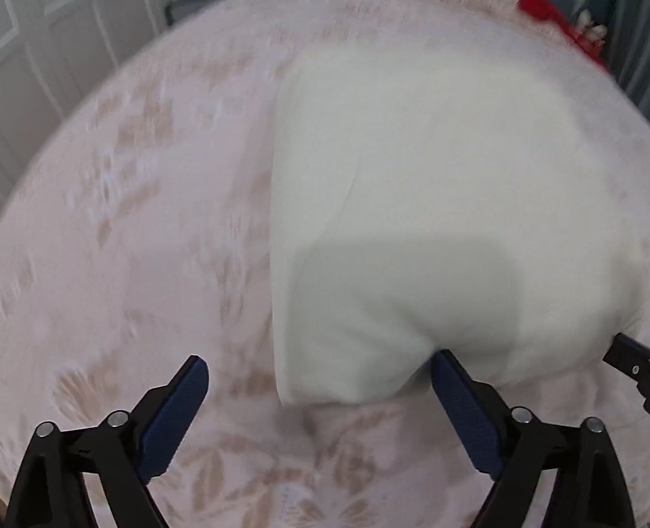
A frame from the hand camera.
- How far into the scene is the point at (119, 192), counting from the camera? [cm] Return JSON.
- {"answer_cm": 23.8}
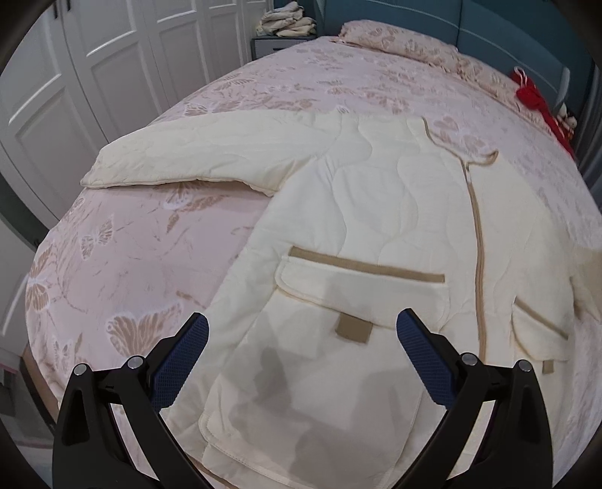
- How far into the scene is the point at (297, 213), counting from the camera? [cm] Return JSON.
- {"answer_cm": 22.7}
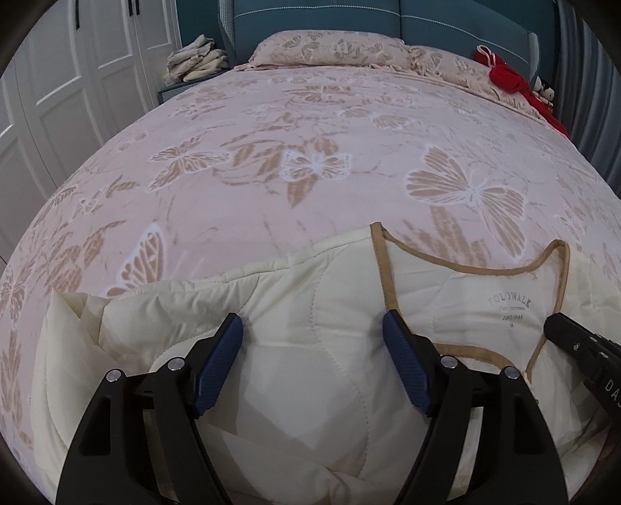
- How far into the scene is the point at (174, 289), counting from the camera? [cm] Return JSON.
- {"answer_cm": 11.0}
